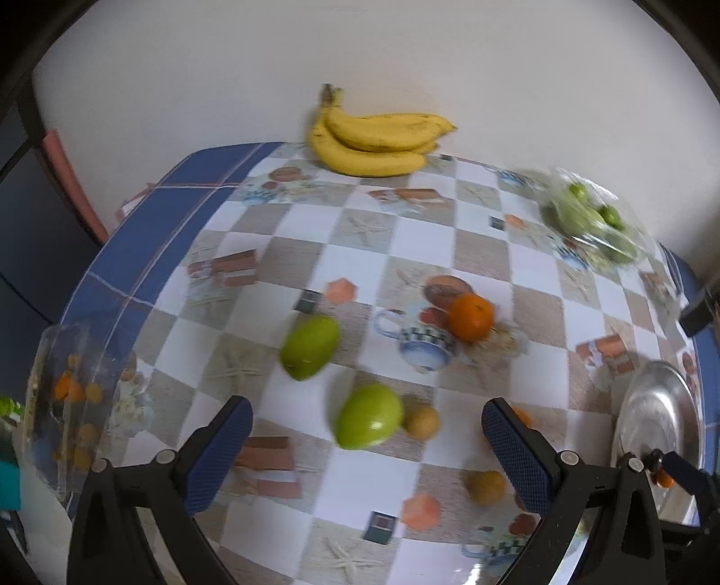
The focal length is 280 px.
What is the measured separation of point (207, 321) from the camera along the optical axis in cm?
24.2

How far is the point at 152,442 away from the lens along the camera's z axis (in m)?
0.180

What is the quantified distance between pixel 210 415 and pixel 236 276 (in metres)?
0.143

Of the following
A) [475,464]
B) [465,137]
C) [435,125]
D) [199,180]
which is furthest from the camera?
[199,180]

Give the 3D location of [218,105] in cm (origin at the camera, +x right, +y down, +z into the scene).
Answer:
(-29.0, -41.6, 36.9)

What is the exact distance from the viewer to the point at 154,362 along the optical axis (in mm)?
219

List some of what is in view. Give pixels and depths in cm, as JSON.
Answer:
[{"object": "green fruit", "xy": [369, 422], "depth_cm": 16.8}, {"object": "orange", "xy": [470, 316], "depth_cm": 20.6}, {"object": "small yellow-brown fruit", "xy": [420, 420], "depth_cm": 17.8}]

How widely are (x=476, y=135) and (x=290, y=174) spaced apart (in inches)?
11.71

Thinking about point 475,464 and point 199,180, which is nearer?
point 475,464

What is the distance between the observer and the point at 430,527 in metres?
0.154

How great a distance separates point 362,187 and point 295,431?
29.7cm

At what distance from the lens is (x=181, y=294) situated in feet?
0.851

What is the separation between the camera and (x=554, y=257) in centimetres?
27.3

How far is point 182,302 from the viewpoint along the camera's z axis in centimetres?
25.3

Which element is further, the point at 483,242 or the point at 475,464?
the point at 483,242

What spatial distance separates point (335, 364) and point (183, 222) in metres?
0.315

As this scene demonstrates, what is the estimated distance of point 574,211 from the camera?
0.262 meters

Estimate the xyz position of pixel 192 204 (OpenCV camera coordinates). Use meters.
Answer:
(-0.266, -0.173, 0.343)
